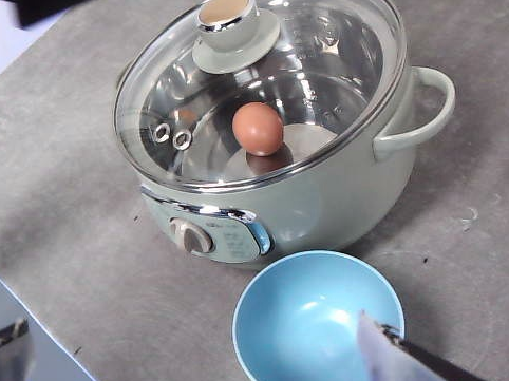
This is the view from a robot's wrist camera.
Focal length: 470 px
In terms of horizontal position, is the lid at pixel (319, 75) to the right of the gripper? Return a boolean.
True
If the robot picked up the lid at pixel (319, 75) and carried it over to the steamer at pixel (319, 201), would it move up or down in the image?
down
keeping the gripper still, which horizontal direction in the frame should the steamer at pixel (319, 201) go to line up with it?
left
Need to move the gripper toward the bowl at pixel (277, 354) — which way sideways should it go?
right
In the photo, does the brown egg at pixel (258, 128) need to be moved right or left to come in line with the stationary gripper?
left
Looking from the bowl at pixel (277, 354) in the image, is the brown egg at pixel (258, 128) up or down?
up
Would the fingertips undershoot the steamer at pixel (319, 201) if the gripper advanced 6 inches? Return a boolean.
True
